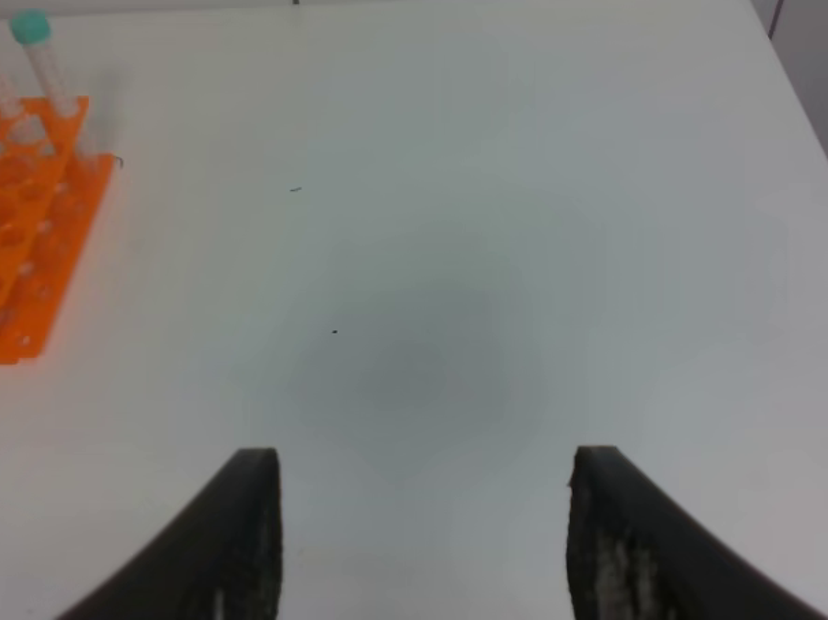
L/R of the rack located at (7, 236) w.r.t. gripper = left
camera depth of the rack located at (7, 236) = 45 cm
